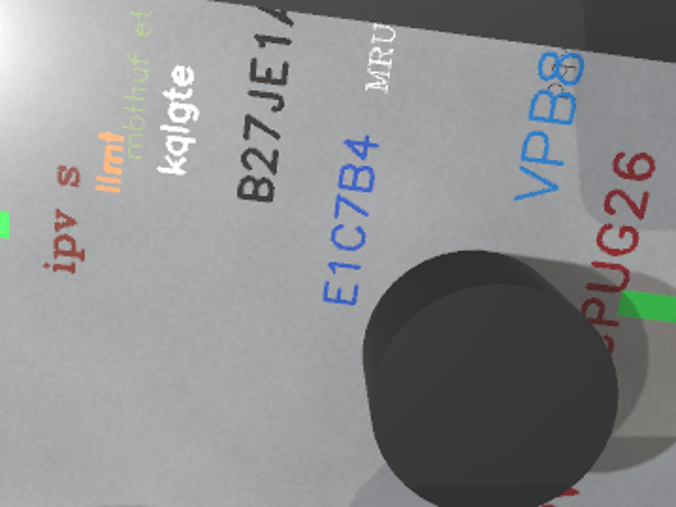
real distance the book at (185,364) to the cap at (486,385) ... 0.05 m
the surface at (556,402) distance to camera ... 0.12 m
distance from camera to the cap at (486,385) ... 0.12 m
